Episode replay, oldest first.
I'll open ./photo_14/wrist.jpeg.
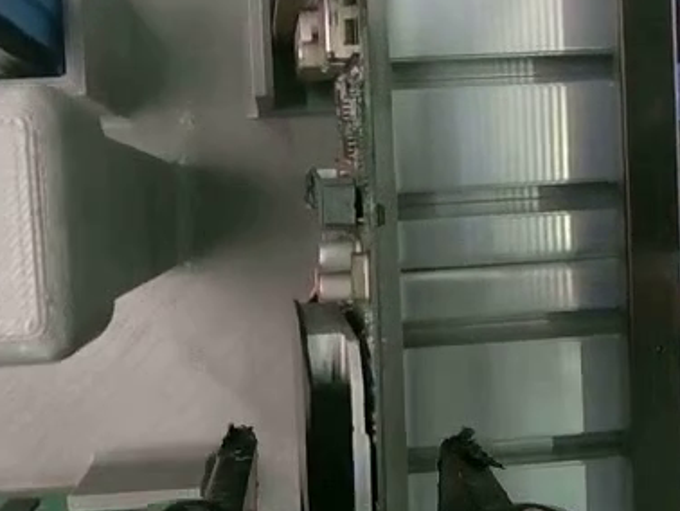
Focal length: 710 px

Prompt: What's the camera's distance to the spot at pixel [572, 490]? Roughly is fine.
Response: About 9 in.

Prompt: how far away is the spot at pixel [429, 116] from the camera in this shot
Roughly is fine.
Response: About 9 in.

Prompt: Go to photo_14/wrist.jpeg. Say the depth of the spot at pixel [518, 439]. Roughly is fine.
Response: About 9 in.

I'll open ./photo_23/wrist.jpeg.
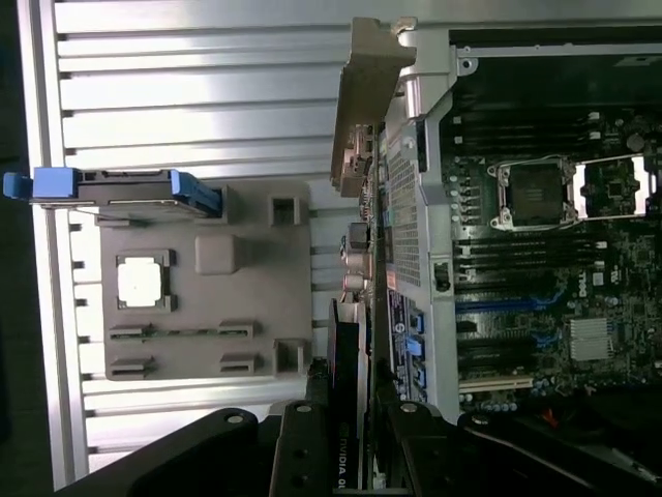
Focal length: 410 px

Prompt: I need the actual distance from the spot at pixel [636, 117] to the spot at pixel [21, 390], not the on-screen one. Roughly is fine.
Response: About 67 in.

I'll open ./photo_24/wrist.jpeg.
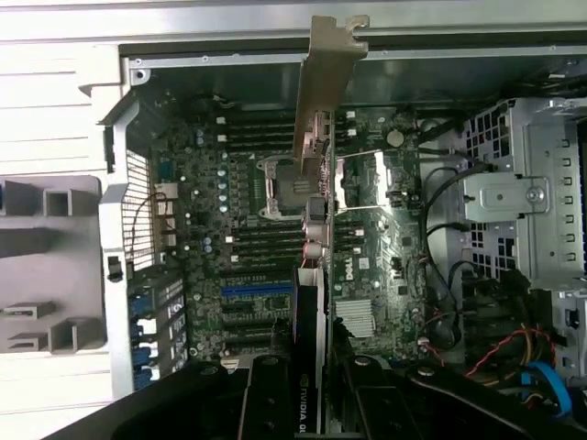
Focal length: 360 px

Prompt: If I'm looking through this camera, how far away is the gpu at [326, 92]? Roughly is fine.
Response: About 5 in.

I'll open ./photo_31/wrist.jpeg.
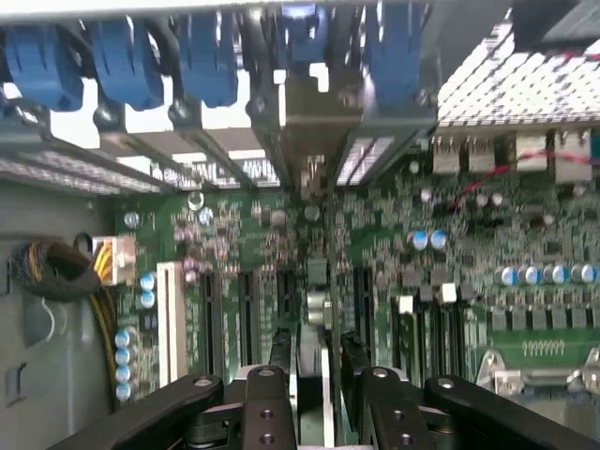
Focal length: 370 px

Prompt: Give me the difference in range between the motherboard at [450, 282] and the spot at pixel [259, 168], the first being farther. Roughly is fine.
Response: About 2 in.

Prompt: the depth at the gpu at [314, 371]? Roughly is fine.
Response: About 5 in.

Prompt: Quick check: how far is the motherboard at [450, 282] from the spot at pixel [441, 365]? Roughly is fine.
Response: About 2 in.

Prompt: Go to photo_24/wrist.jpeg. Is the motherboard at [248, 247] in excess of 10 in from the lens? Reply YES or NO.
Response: YES.

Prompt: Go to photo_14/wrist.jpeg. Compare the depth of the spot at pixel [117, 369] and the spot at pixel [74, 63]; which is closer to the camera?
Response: The spot at pixel [74, 63].

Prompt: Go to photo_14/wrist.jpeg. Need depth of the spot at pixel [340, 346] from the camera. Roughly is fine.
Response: About 5 in.

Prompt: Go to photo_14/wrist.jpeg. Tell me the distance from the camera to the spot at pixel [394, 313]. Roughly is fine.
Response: About 8 in.

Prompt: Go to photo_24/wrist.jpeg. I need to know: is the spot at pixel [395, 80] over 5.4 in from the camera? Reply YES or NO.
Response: YES.

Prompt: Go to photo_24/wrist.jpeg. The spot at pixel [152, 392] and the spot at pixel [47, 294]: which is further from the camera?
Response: The spot at pixel [47, 294].

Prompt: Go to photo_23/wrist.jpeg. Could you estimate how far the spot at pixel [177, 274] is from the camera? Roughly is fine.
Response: About 17 in.

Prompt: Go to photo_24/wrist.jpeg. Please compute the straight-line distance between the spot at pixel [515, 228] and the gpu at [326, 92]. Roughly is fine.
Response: About 12 in.

